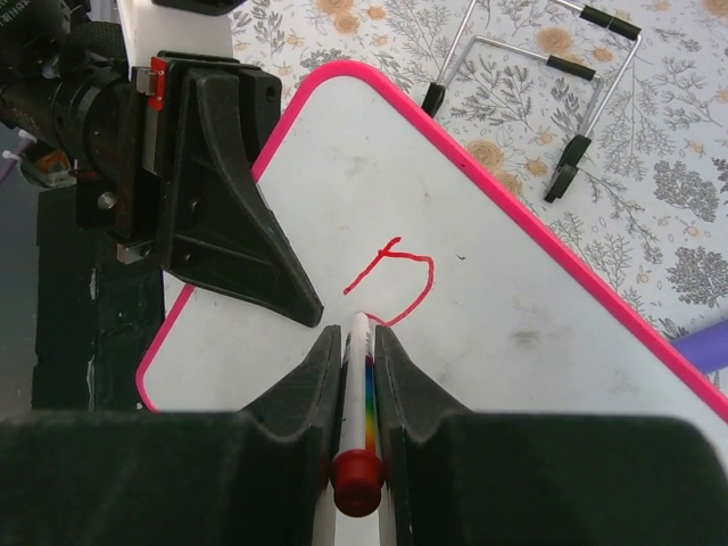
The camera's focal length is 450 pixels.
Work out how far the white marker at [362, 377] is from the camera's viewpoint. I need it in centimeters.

Approx. 11.6 cm.

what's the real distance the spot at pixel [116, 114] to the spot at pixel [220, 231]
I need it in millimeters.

Approx. 72 mm.

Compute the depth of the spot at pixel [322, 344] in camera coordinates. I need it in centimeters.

Approx. 12.7 cm.

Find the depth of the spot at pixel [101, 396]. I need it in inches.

Approx. 15.5 in.

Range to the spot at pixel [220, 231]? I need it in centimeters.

Approx. 21.4 cm.

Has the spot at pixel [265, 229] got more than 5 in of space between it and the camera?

Yes.

